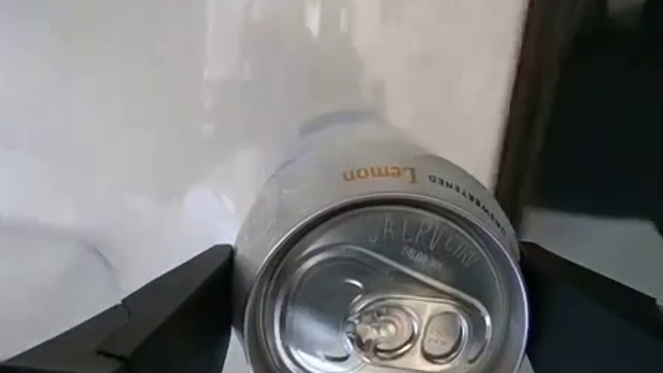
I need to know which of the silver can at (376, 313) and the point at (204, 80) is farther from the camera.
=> point at (204, 80)
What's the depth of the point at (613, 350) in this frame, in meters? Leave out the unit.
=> 0.071
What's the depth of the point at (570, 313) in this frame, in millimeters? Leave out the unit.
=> 81
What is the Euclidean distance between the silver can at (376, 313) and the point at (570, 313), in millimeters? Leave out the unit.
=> 34
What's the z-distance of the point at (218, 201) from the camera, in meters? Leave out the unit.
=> 0.247
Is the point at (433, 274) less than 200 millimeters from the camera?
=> yep
